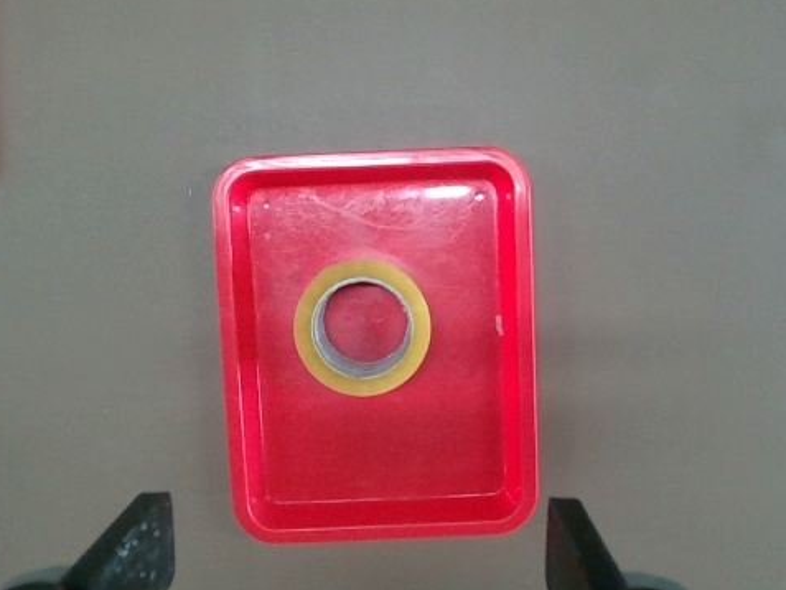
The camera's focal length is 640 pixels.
Along the tool's pointing axis, how far past the tip is the red tray seen at (394, 430) in inches?
15.7
is the gripper right of the tape seen at (358, 378)
Yes
how far left or right do the fingers have to go to be in line with the red tray seen at (394, 430)
Answer in inches.
right: 0.1
What is the depth gap between the gripper fingertips and the tape seen at (358, 378), along the approach direction only in inches?
14.0
